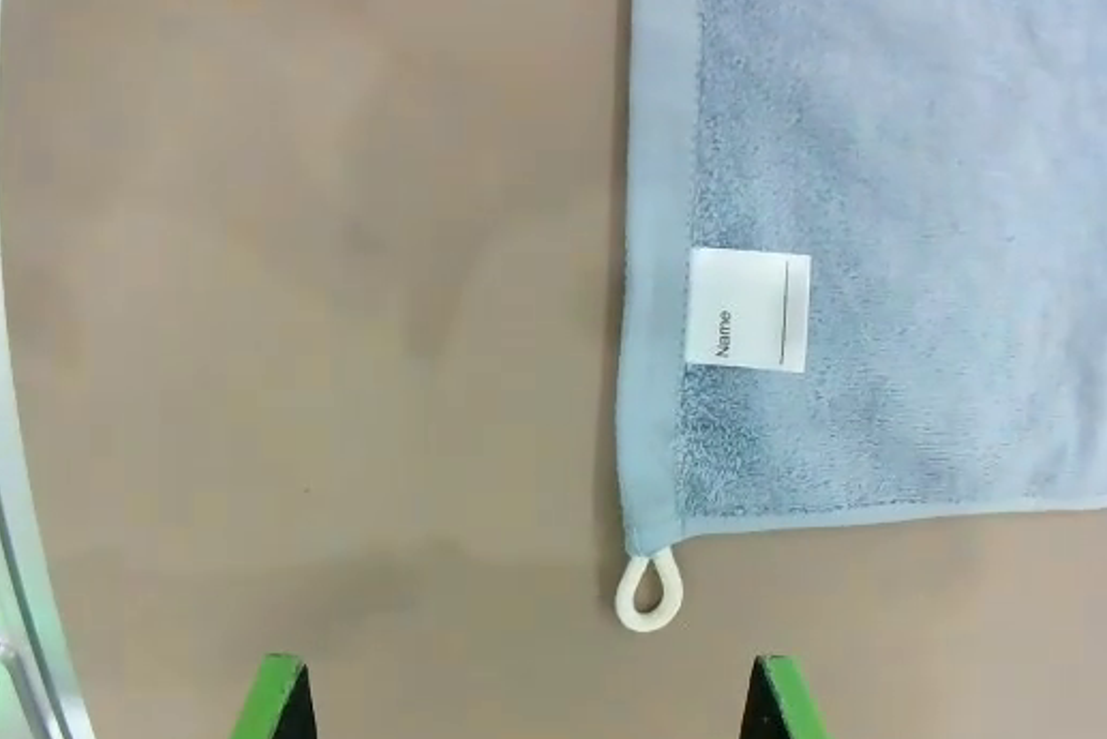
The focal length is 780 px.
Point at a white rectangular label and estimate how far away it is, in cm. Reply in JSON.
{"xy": [752, 307], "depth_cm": 20.3}
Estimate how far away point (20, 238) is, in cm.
17.4
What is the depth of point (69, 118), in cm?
16.5
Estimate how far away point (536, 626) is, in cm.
23.6
